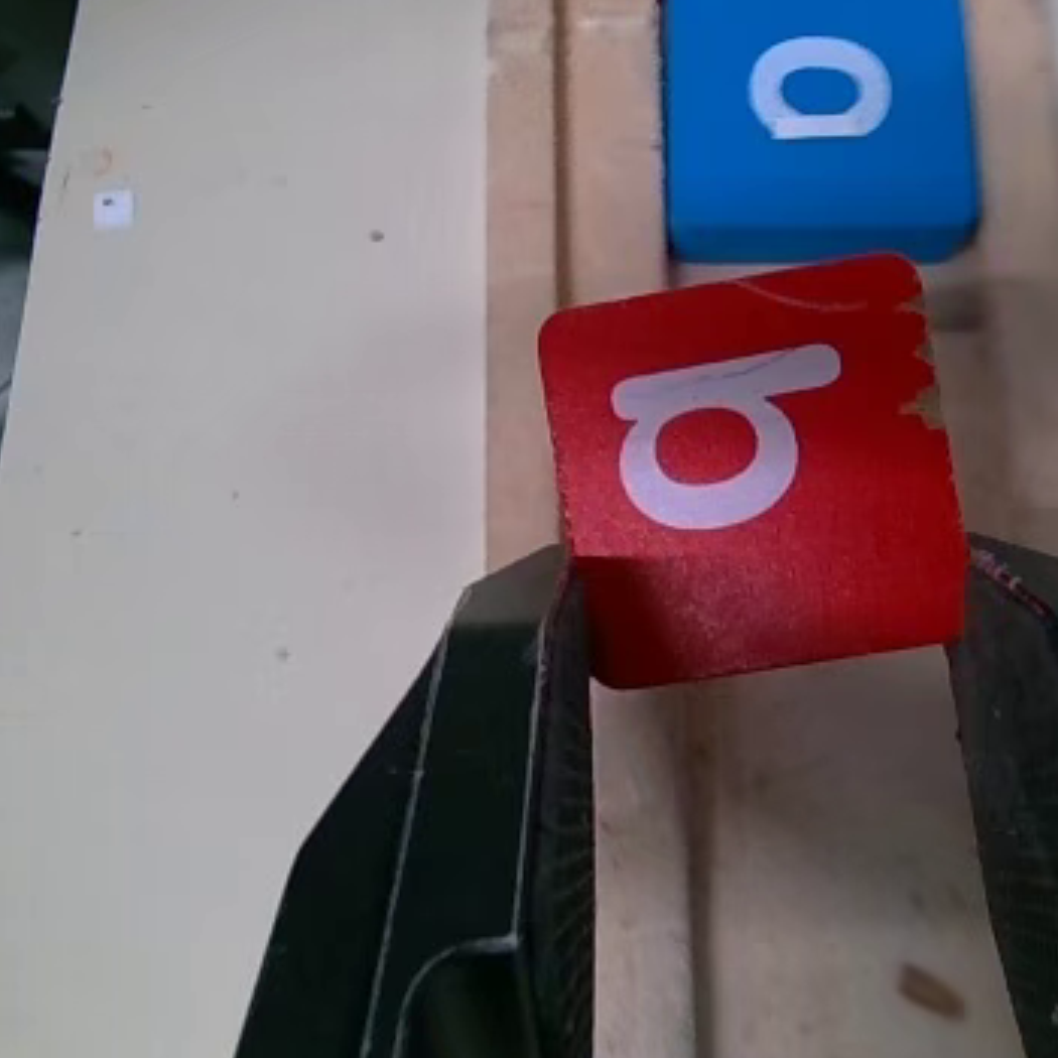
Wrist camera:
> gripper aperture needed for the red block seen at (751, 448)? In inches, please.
Around 1.2 in.
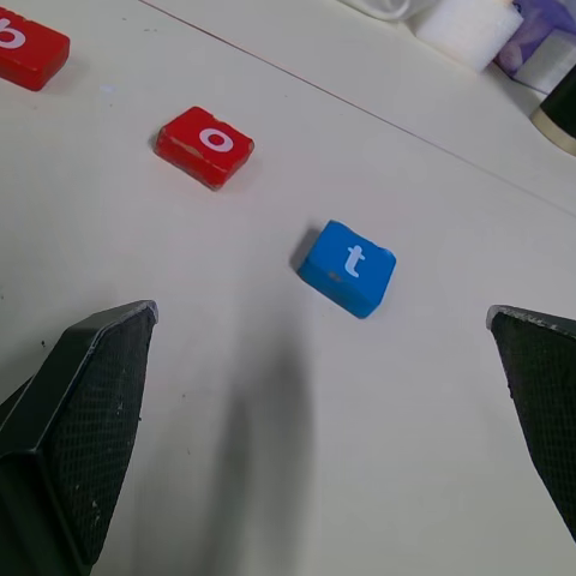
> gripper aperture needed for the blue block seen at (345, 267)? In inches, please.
Around 1.2 in.
